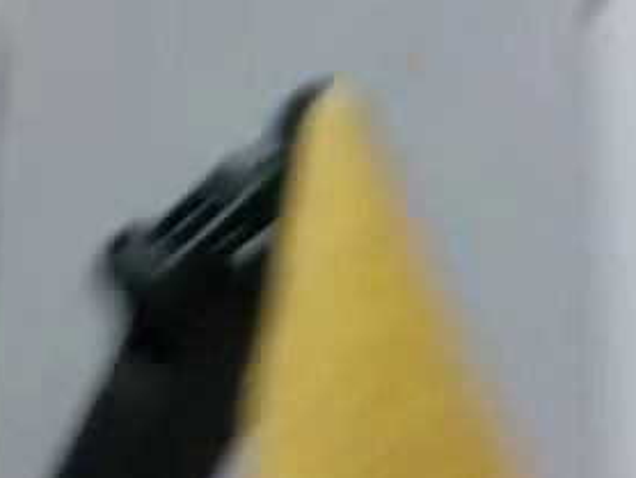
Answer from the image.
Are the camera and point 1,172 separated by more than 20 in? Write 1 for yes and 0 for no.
1
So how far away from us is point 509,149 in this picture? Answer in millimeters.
934 mm
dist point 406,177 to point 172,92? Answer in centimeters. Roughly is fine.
16 cm
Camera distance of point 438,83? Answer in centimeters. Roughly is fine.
92 cm
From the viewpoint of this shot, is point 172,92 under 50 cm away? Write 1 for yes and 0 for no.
0
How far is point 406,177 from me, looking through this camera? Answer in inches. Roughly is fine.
35 in
